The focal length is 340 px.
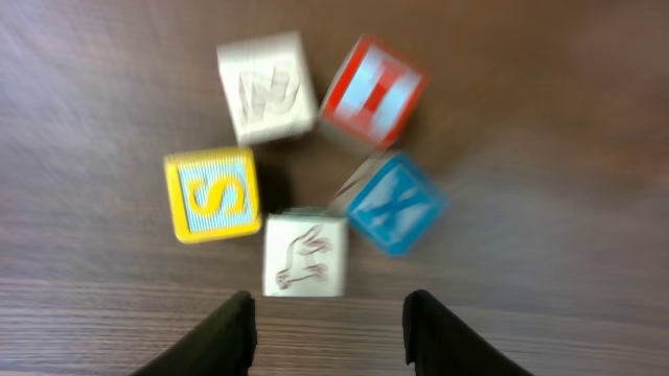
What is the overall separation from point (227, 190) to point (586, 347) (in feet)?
0.73

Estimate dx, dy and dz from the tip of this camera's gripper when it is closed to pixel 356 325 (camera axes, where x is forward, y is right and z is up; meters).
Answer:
(0.074, 0.011, -0.034)

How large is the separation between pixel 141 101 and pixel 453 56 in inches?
5.83

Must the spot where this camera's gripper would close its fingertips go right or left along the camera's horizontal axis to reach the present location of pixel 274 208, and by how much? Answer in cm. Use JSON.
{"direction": "left", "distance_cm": 2.8}

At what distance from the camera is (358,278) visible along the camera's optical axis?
168 millimetres

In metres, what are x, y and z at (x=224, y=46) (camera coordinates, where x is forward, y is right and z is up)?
(0.150, -0.050, 0.063)

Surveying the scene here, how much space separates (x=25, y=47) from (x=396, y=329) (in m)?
0.21

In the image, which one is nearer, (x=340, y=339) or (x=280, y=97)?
(x=280, y=97)

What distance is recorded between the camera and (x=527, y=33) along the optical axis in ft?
0.59

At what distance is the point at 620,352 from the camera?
203 mm

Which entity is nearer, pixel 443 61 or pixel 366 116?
pixel 366 116

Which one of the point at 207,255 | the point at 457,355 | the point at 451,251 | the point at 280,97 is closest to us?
the point at 457,355

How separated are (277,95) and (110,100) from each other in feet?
0.25

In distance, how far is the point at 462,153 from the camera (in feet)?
0.57

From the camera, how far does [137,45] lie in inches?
5.63

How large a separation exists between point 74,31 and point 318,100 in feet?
0.34

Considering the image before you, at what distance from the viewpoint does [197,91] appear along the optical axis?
149mm

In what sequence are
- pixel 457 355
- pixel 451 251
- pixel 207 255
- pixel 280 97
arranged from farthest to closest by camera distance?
pixel 451 251, pixel 207 255, pixel 280 97, pixel 457 355

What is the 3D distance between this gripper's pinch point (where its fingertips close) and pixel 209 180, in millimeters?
65

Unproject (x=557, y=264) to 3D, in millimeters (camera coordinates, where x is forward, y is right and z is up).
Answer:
(191, 125, -43)

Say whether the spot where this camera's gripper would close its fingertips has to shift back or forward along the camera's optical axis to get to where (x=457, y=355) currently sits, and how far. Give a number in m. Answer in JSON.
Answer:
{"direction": "back", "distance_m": 0.033}

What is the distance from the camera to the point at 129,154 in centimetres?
14.5

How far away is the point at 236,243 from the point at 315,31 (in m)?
0.10

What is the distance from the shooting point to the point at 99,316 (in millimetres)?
146

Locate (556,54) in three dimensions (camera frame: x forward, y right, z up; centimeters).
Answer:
(18.3, 12.0, 7.3)

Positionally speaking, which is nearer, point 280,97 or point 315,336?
point 280,97

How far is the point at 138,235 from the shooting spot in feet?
0.48
